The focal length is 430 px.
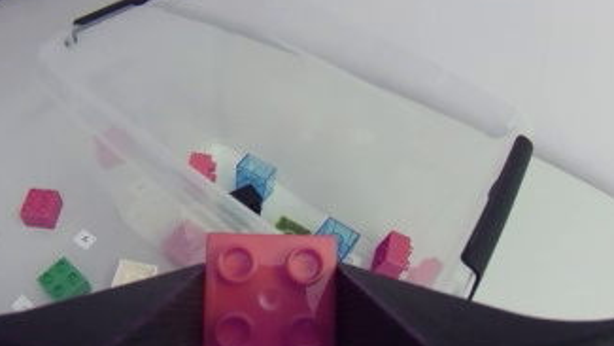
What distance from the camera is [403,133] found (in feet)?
1.026

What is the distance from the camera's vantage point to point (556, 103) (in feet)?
1.530

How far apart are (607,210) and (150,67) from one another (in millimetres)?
553

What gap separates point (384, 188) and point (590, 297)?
266 millimetres

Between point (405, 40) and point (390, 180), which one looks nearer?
point (390, 180)

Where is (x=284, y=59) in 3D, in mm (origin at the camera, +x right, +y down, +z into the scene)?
(-18, -93, 343)

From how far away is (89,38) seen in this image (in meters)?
0.260

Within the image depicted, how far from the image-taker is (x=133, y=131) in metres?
0.194

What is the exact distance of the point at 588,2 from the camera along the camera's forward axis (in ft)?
1.226

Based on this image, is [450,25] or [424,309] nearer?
[424,309]

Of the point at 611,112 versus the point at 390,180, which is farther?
the point at 611,112

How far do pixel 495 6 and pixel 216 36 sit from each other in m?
0.313

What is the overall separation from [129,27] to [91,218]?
17.9 centimetres

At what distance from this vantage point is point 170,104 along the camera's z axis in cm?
36.2

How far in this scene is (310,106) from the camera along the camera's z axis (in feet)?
1.149

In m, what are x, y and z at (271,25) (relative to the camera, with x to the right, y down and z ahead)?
(-0.028, -0.119, 0.334)

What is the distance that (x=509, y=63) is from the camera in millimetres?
466

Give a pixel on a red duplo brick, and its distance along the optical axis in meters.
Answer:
(276,292), 0.095 meters
